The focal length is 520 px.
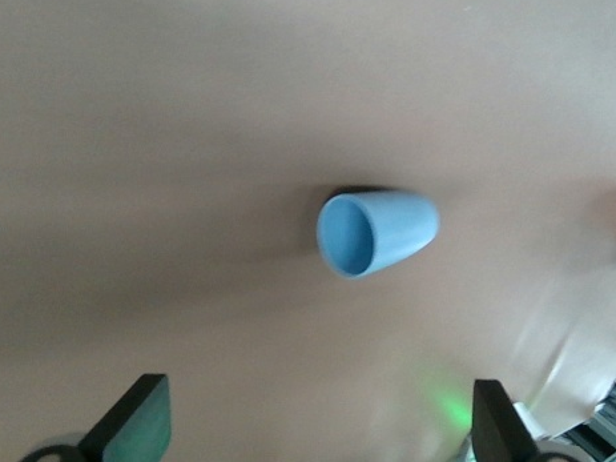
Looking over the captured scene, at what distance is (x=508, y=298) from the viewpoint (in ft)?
2.70

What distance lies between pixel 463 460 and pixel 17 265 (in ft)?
3.18

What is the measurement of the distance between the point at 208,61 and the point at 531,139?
0.45 metres

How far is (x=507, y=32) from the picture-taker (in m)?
0.52

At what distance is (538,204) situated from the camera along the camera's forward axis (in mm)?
732

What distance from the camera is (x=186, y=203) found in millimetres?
414

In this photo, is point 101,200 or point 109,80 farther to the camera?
point 101,200

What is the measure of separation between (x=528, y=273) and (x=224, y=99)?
24.76 inches

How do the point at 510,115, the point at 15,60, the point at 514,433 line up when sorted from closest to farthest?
the point at 514,433 < the point at 15,60 < the point at 510,115

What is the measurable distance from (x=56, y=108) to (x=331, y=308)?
34.6cm

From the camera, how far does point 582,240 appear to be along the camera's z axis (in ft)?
2.89

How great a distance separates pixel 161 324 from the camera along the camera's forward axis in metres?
0.46

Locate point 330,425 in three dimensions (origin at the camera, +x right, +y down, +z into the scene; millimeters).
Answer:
(31, 256, 689)

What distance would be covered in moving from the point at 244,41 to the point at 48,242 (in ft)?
0.64

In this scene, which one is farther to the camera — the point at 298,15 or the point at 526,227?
the point at 526,227

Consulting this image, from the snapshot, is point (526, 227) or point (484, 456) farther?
point (526, 227)

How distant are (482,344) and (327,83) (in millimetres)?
585

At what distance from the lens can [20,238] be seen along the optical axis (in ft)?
1.18

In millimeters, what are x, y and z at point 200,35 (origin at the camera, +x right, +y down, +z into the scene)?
(-74, -135, 357)

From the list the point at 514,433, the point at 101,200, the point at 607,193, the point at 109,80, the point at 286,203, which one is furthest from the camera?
the point at 607,193

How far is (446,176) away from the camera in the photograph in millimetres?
581

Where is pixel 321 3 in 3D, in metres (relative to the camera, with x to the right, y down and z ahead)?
(0.010, -0.177, 0.393)

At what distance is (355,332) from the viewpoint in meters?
0.62
